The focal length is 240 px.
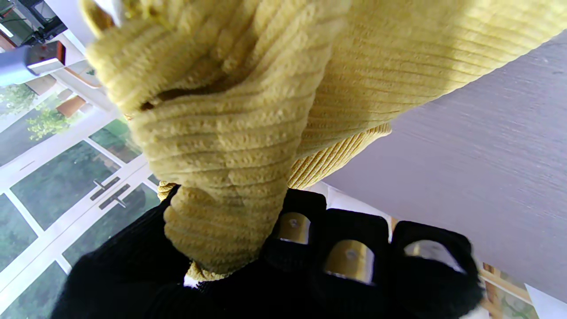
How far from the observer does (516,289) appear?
387 millimetres

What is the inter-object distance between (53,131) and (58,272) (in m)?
0.42

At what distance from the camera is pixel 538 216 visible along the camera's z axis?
260 millimetres

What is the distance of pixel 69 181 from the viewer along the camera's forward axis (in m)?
0.54

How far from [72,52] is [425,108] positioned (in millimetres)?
1124

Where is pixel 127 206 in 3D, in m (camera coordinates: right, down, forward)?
(-0.311, 0.076, 0.502)

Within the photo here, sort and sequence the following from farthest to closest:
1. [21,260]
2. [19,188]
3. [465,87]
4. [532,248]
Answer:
[19,188] > [21,260] > [532,248] > [465,87]

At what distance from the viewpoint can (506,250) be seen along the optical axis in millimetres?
334

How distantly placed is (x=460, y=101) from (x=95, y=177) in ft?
2.19

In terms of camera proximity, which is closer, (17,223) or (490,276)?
(490,276)

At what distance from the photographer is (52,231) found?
0.48 metres

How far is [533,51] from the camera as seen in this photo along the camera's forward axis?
16.0 centimetres

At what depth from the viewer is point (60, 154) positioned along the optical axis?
59.5 cm

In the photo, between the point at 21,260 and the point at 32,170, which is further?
the point at 32,170

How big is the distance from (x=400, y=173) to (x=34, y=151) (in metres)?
0.85

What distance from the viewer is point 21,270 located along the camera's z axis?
17.55 inches

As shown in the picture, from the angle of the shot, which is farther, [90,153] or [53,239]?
[90,153]

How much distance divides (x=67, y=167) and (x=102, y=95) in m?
0.28

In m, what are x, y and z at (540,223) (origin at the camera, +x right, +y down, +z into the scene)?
(0.295, 0.060, 0.266)

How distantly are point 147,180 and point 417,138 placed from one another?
1.700ft

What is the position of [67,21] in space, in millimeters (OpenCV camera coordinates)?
(-549, -388, 624)

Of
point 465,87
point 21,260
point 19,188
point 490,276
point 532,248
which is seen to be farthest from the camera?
point 19,188

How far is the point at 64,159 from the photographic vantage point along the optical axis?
0.58m
